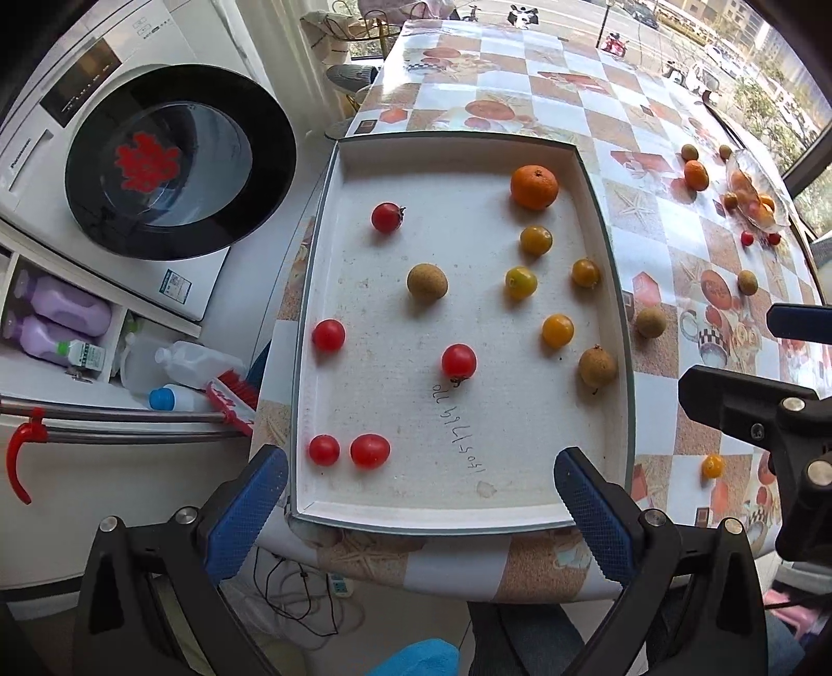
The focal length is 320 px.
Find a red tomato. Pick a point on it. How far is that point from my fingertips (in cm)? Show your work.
Where the fingertips would meet: pixel (418, 439), depth ≈ 13.1 cm
Red tomato: pixel (371, 449), depth ≈ 18.3 cm
Ahead = object depth - fingertip depth = 18.3 - 13.1 = 5.2 cm
Right of the fingertips ≈ -2.8 cm
Down from the fingertips ≈ 2.1 cm
Distance = √(ahead² + right² + down²) = √(5.2² + (-2.8)² + 2.1²) = 6.3 cm
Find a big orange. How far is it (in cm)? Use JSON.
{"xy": [535, 186], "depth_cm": 20.5}
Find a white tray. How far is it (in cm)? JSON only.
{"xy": [524, 407], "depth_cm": 20.0}
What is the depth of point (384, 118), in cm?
27.1
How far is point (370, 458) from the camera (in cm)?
18.3
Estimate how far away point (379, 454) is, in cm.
18.5
